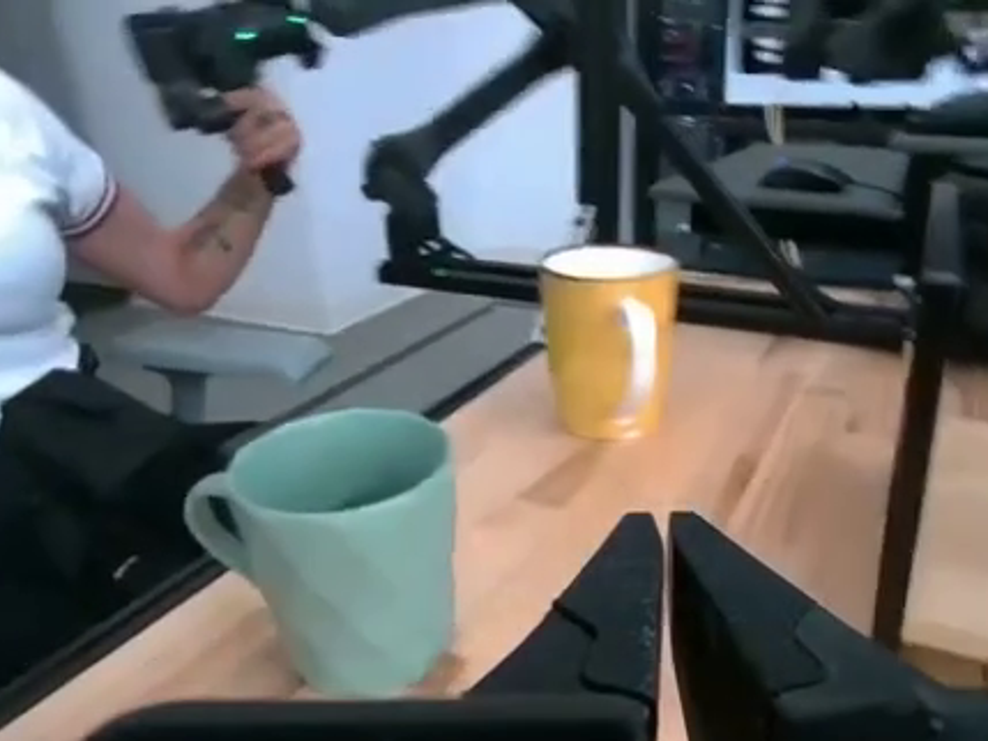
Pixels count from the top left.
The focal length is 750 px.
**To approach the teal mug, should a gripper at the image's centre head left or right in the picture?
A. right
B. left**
B

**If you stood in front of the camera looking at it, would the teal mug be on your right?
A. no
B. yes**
B

